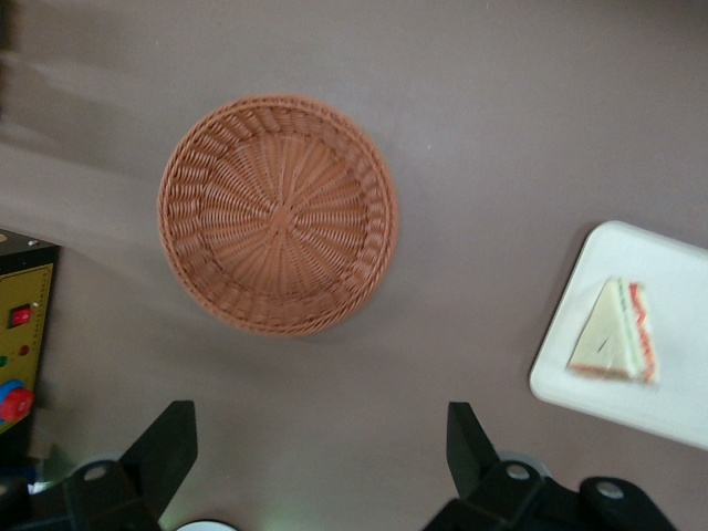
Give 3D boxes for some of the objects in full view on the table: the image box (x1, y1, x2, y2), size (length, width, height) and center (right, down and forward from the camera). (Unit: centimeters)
brown wicker basket: [158, 95, 398, 336]; [28.2, 28.0, 5.7]; [-9.1, -5.9, 54.6] cm

